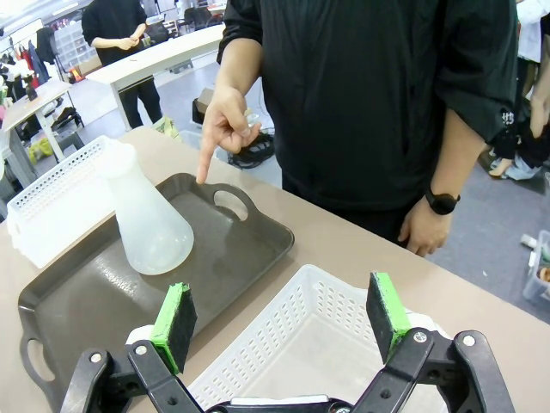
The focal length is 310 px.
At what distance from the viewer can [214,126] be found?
1.431 feet

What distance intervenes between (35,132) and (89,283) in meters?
4.134

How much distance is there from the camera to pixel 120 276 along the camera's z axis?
0.421m

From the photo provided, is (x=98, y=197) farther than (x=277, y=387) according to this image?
Yes

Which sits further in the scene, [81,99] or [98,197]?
[81,99]

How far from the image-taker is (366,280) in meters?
0.372

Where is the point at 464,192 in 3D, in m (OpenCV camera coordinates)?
(1.181, -0.137, 1.698)

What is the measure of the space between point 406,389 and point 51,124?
165.53 inches

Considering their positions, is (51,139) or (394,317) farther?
(51,139)

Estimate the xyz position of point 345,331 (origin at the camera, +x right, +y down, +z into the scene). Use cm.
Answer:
(7.7, 12.9, 32.1)

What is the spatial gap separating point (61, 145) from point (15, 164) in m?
0.731

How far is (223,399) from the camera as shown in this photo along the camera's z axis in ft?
0.880

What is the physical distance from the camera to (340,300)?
0.298 m

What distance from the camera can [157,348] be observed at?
9.3 centimetres

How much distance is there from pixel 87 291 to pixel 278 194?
13.71 inches

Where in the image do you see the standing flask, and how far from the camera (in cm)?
(147, 216), 36.8 cm

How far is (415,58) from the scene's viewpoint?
33.6 cm

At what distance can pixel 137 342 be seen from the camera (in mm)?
89
